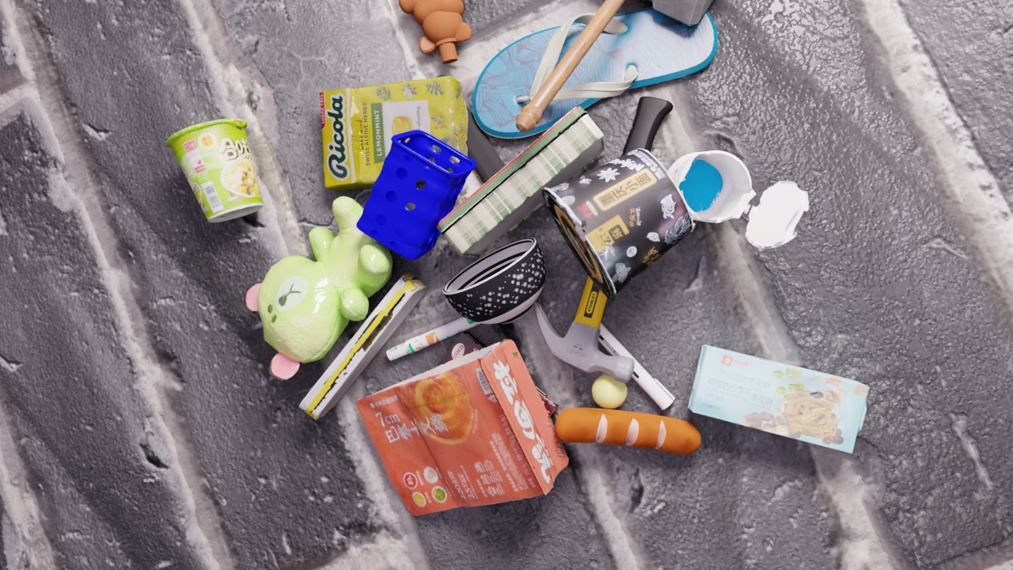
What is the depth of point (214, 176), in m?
0.857
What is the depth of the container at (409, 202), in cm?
81.3
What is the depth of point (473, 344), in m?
0.845
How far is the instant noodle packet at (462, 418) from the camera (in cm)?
83.1
